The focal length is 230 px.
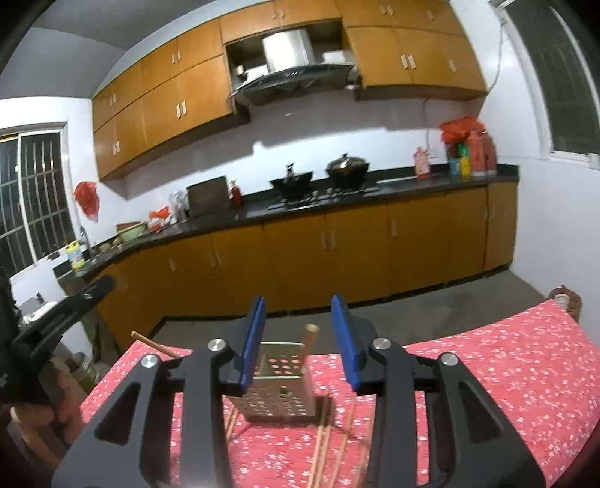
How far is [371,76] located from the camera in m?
1.193

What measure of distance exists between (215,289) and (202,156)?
1.173 m

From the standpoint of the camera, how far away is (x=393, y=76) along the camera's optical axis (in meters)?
1.169

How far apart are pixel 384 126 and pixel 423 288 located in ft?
4.289

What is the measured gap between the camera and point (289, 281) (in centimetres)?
149.8

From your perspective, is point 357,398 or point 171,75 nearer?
point 357,398

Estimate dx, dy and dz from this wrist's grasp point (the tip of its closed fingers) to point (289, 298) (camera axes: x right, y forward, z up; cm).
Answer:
(-6.6, 141.8, -33.3)

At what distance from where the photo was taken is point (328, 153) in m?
1.733

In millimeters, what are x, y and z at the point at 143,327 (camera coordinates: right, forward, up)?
(-1257, 1457, -665)

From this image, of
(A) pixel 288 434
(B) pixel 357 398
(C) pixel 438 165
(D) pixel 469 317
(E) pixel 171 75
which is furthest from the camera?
(C) pixel 438 165

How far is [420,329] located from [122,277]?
207.7 cm

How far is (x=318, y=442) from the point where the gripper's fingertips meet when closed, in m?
0.282

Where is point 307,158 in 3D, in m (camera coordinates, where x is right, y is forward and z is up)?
(0.068, 1.763, 0.695)

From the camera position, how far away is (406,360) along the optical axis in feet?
0.224

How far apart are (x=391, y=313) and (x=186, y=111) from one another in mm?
2035

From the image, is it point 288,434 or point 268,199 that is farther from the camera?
point 268,199

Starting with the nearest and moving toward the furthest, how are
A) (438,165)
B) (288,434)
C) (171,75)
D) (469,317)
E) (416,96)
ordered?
(288,434)
(469,317)
(171,75)
(416,96)
(438,165)

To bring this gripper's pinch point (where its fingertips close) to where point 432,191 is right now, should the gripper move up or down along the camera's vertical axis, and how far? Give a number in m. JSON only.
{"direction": "up", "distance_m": 0.366}

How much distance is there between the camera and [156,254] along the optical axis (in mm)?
1532

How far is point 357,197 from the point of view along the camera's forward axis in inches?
50.97

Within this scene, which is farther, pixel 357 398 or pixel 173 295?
pixel 173 295

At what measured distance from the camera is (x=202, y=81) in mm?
1268

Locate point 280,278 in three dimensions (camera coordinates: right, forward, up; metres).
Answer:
(-0.121, 1.497, -0.219)

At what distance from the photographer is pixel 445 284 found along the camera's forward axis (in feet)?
4.792

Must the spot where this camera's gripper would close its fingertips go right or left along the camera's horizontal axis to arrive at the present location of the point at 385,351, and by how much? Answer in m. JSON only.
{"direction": "right", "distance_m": 0.030}

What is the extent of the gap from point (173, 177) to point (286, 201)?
3.972 ft

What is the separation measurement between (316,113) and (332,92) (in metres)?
0.240
